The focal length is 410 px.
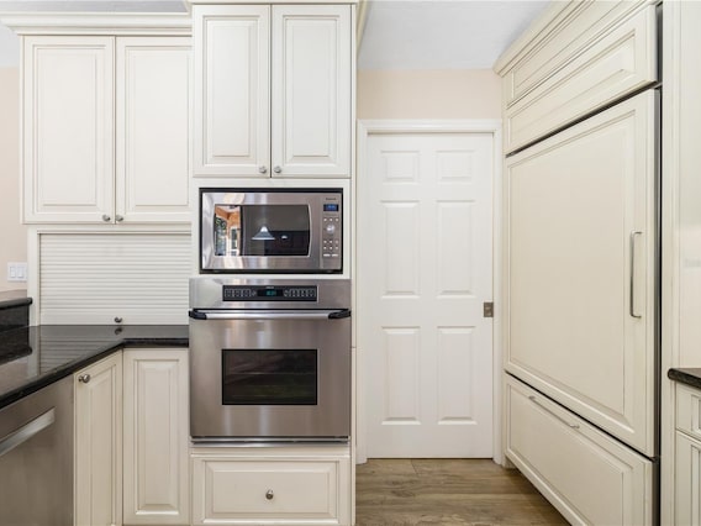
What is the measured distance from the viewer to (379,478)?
2446mm

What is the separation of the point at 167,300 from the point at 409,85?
198 cm

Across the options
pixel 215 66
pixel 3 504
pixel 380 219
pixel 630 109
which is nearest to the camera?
pixel 3 504

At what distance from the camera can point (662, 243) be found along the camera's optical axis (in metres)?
1.44

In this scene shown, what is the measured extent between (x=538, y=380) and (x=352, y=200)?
4.44 ft

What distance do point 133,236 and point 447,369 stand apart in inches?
81.6

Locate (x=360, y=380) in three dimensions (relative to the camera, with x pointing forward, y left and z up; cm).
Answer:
(261, -6, -75)

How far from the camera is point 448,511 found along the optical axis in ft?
7.05

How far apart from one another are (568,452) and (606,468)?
255 mm

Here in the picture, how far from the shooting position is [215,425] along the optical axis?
1797 millimetres

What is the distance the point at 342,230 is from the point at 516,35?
5.07 feet

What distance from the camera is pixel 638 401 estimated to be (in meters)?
1.50

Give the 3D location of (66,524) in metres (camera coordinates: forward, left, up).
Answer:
(1.46, 1.05, -0.96)

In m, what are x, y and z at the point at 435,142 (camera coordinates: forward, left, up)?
(2.68, -0.54, 0.78)

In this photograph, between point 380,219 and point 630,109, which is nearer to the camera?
point 630,109

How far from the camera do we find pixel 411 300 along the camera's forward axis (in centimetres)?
268

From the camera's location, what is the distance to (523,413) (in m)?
2.34

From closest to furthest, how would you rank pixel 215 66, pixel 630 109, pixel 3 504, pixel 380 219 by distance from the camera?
pixel 3 504
pixel 630 109
pixel 215 66
pixel 380 219

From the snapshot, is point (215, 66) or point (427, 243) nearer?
point (215, 66)

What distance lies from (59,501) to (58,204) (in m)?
1.37

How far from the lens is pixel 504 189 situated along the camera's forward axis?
2.57 meters

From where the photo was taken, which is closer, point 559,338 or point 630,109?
point 630,109

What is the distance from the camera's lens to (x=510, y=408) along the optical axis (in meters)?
2.52
